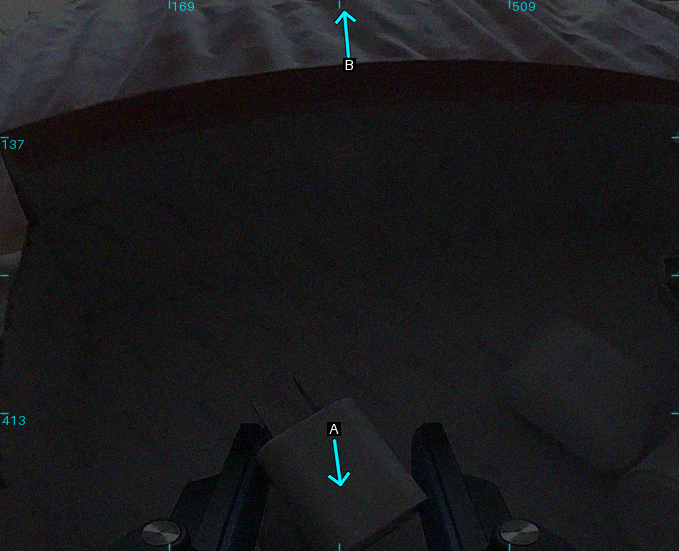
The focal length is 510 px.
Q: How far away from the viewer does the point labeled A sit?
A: 0.09 m
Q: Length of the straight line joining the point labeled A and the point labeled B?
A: 0.39 m
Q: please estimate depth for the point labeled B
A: 0.38 m
